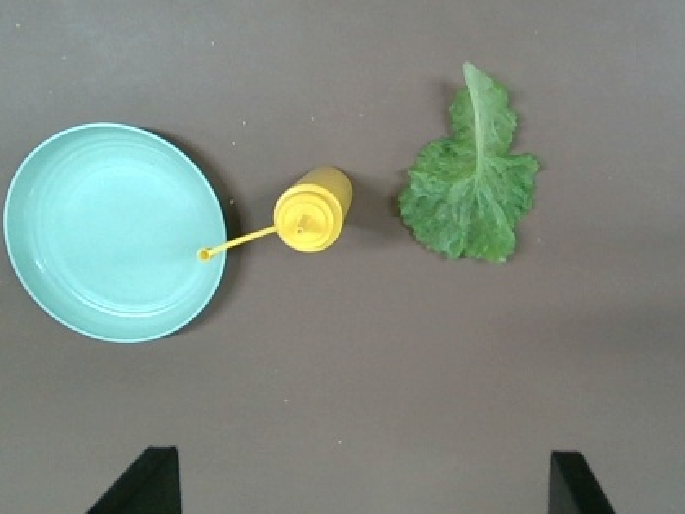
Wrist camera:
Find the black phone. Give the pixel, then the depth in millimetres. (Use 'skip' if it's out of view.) skip
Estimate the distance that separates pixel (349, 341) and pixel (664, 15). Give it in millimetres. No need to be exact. 402mm
